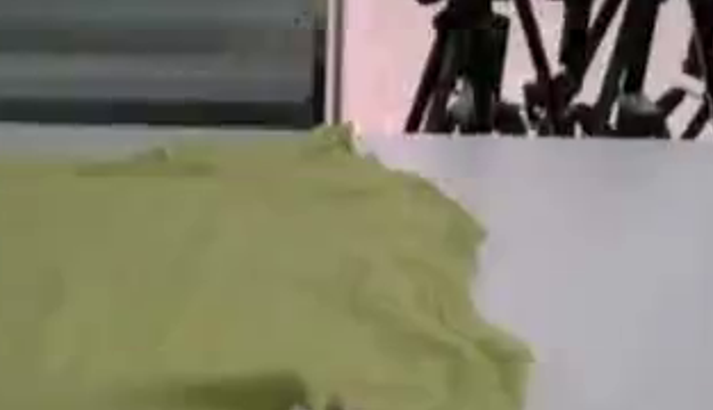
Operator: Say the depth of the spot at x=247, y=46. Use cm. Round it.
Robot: Close to 127 cm.
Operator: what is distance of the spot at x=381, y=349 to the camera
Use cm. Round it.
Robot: Roughly 37 cm.
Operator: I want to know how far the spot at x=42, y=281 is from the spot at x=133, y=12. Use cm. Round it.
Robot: It's about 111 cm.
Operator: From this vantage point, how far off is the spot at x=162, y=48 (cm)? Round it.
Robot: That's 124 cm.
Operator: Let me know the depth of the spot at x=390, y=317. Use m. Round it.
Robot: Roughly 0.39 m.
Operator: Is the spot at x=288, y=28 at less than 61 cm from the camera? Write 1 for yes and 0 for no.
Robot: 0
